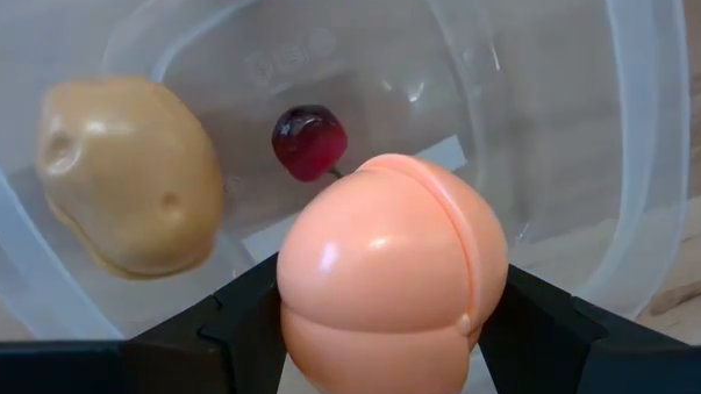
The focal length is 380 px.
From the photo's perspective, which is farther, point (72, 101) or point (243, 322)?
point (72, 101)

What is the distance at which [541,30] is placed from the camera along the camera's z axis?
13.2cm

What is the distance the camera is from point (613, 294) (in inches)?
6.67

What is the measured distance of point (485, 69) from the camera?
13.4 cm

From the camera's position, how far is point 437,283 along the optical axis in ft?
0.239

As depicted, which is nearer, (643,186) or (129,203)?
(129,203)

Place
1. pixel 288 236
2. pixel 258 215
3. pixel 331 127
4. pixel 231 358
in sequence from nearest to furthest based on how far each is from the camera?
pixel 231 358
pixel 288 236
pixel 331 127
pixel 258 215

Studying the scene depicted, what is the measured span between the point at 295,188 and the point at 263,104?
0.032 meters

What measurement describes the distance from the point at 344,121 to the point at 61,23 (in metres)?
0.095

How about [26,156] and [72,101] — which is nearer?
[72,101]

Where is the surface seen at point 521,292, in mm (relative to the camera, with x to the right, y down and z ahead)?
(35, 20, 77)

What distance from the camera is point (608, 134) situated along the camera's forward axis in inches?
5.72

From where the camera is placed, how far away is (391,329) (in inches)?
2.95

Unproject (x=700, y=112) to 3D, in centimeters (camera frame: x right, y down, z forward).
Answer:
(13.8, -3.3, 14.7)

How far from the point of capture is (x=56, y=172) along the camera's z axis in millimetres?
90

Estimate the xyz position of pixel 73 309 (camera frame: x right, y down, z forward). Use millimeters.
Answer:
(-109, 44, 147)

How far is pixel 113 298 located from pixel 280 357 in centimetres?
9.8

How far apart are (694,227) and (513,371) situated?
0.145 m

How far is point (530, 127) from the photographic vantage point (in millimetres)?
141

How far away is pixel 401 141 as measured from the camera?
139 millimetres

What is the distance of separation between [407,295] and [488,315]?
0.021 meters

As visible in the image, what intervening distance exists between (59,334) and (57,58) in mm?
105

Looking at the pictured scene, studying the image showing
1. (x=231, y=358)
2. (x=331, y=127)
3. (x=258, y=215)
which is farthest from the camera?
(x=258, y=215)
